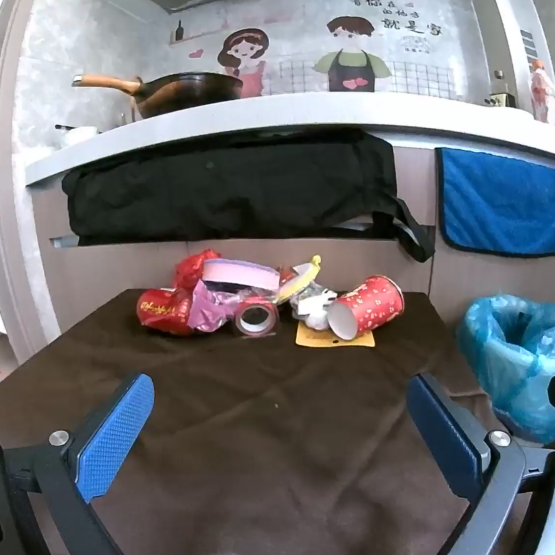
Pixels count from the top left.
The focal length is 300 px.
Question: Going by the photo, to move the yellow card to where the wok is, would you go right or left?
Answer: left

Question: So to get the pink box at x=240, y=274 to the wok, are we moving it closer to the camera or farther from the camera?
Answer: farther

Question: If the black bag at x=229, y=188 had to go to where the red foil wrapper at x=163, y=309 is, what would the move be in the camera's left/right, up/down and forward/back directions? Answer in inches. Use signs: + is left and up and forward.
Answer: (2.9, -7.5, -3.5)

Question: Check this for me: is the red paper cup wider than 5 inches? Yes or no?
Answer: no

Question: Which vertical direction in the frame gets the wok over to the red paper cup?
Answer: down

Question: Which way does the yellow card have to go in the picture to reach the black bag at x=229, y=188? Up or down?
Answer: up

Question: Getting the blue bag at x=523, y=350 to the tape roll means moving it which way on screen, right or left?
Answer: left

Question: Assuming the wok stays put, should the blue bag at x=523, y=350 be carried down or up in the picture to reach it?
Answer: up

